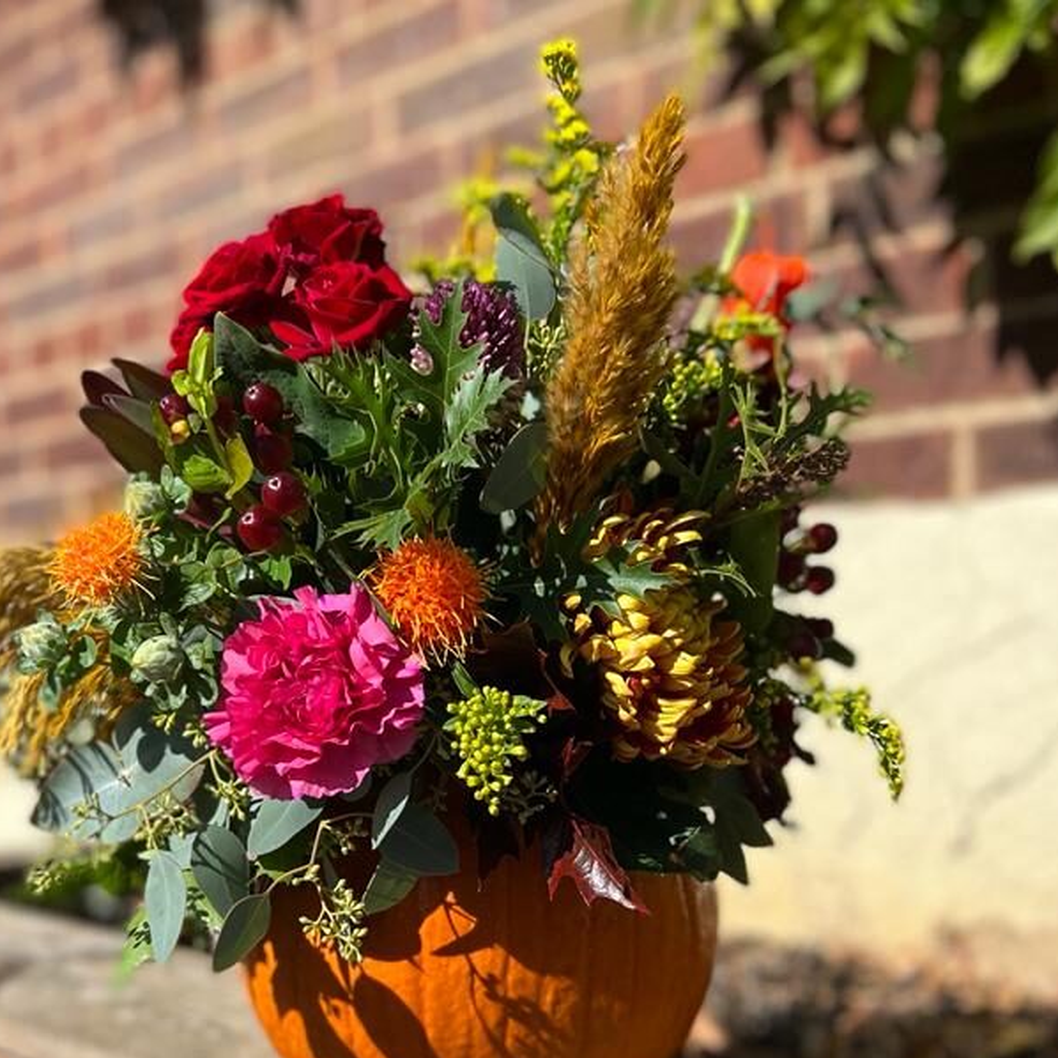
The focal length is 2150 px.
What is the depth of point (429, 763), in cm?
79.7
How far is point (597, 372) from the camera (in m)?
0.723
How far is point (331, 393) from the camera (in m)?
0.766
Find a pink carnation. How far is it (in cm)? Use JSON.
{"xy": [315, 696], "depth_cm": 73.1}
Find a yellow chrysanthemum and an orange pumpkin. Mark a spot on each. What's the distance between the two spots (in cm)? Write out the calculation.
Yellow chrysanthemum: at (664, 653), depth ≈ 75.0 cm
Orange pumpkin: at (489, 1002), depth ≈ 80.8 cm
Difference in the image plane ≈ 14.2 cm
Depth difference = 80.8 − 75.0 = 5.8 cm
Distance = √(difference in the image plane² + depth difference²) = √(14.2² + 5.8²) = 15.3 cm
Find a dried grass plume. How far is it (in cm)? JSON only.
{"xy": [613, 319], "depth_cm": 71.2}
